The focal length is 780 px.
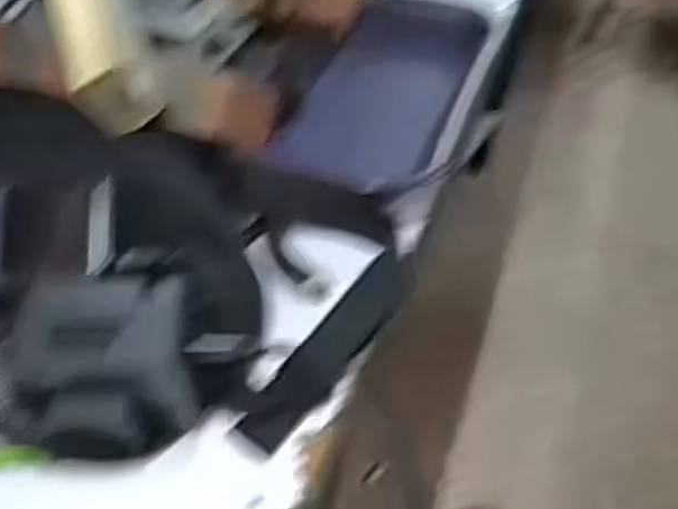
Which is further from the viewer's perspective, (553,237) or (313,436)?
(553,237)

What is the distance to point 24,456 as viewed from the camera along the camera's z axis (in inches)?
13.77

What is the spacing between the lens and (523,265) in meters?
1.581

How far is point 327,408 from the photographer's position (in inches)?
15.89

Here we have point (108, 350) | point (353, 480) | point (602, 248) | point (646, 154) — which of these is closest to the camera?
point (108, 350)

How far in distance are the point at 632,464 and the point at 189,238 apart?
1.085 meters

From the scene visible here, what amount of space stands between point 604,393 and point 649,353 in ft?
0.319

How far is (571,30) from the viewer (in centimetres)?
223.9

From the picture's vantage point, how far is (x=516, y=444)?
1.284m

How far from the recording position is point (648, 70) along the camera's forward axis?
2.135 m

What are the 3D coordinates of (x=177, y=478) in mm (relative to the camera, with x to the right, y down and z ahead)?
(-77, 106, 366)

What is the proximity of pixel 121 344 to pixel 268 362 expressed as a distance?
0.337 feet

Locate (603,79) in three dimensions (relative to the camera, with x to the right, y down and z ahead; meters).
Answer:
(0.664, -0.447, 2.080)

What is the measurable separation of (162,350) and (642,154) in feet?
5.570

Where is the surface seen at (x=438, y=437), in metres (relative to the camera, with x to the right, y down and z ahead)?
(0.153, 0.290, 1.277)

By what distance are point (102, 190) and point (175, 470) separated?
0.139 metres

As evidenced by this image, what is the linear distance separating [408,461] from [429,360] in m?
0.172

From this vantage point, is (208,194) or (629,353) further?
(629,353)

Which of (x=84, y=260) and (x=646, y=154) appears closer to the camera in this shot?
(x=84, y=260)

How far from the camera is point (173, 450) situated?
14.71 inches

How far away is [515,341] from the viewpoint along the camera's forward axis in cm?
145.1

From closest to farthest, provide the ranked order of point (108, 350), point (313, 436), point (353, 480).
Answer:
point (108, 350)
point (313, 436)
point (353, 480)

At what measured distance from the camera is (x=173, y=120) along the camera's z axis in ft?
1.513
